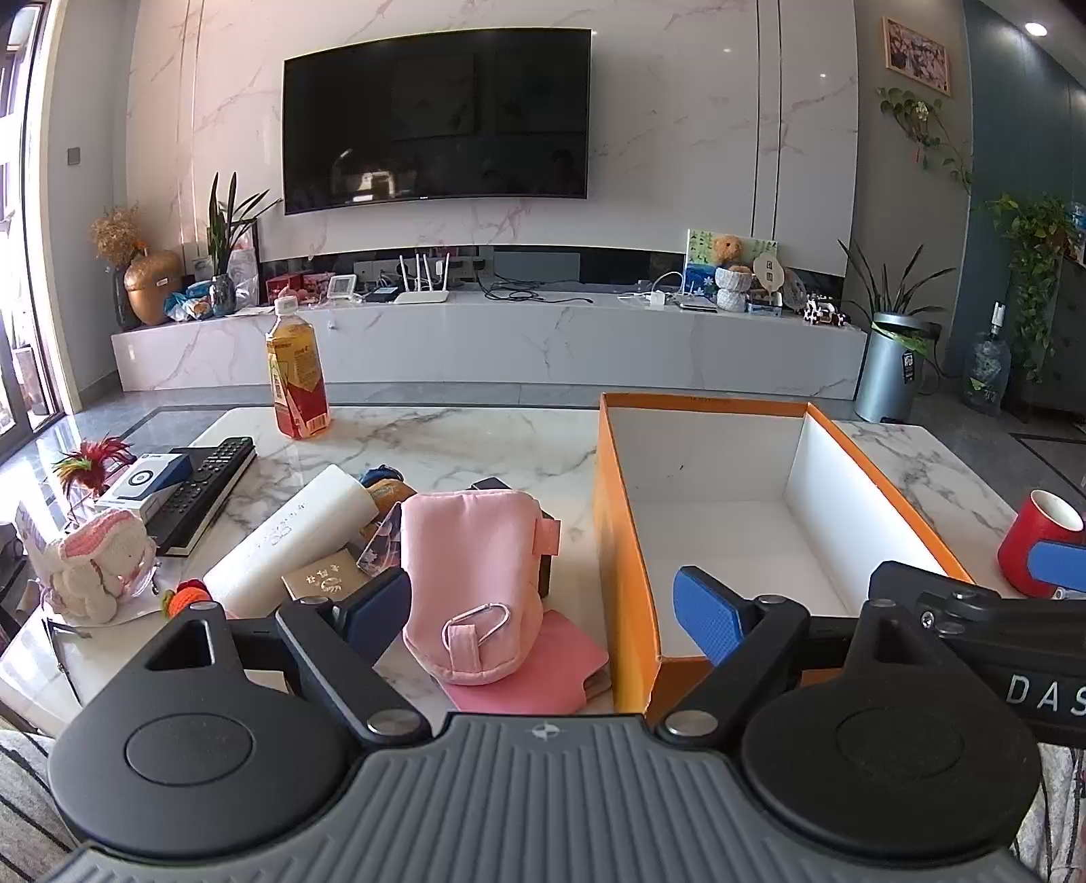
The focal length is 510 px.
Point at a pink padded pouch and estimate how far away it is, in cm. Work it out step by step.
Location: (469, 547)
Endpoints: (480, 490), (480, 684)
Span in the image = 684 - 490 = 194 px
Real span ≈ 11.6 cm
Depth = focal length * real span / span in the image = 510 * 11.6 / 194 = 30.5 cm
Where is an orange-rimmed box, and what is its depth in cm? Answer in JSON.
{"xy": [755, 492], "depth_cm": 47.7}
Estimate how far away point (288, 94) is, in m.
1.404
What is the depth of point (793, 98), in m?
1.473
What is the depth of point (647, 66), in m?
1.459
